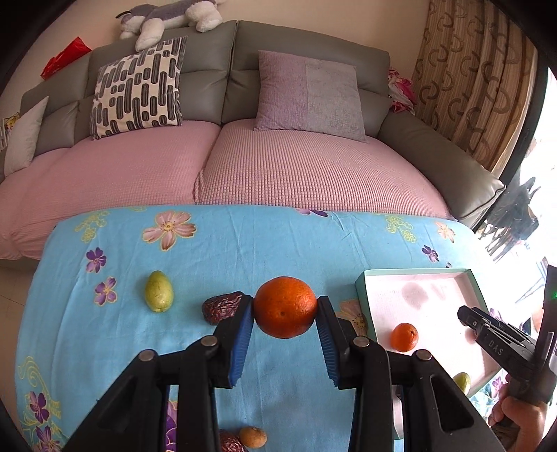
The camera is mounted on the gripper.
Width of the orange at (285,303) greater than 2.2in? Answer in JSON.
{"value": false}

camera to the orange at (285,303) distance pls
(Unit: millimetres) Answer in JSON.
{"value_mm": 107}

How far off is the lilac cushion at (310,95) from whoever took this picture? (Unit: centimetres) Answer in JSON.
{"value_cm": 59.0}

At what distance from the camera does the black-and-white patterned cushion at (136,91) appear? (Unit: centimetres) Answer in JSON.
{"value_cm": 45.8}

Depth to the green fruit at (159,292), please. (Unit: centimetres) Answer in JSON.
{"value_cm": 21.5}

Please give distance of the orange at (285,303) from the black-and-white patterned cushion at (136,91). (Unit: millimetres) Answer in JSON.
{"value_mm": 828}

